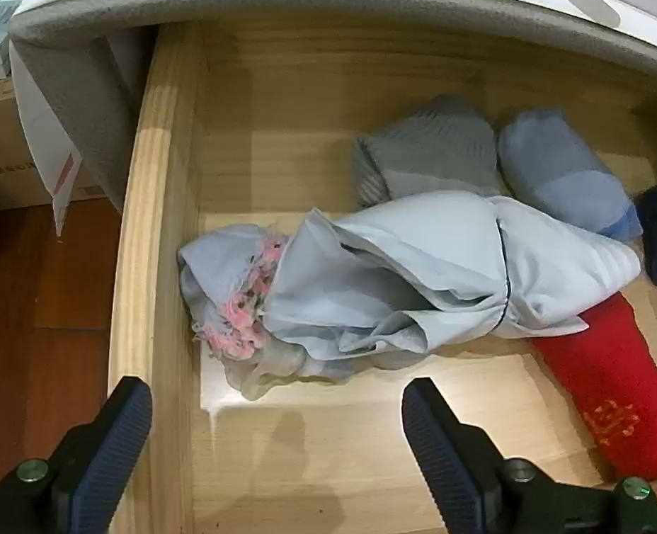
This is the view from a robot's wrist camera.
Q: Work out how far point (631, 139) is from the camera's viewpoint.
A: About 28.7 cm.
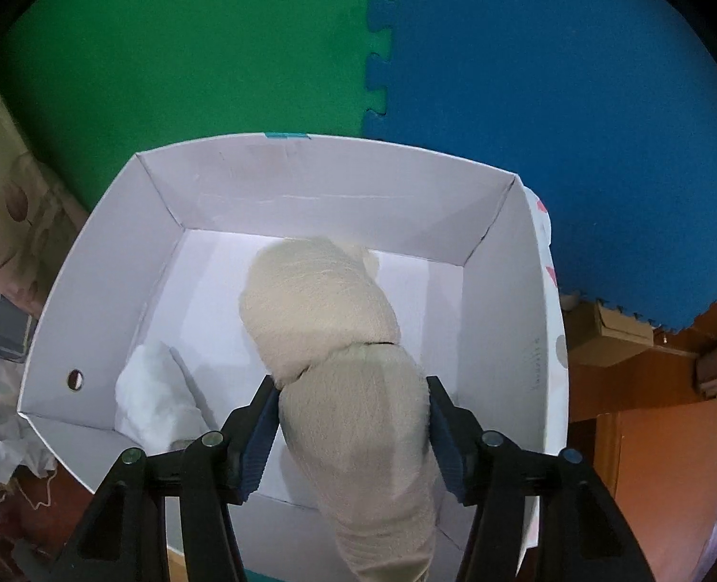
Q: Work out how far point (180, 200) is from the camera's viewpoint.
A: About 23.2 cm.
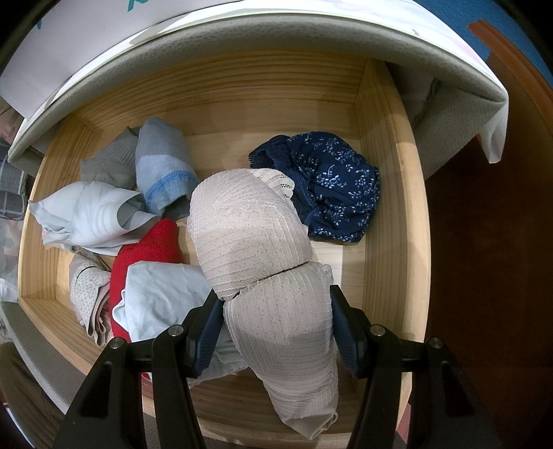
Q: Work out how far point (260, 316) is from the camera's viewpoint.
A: About 8.4 cm.
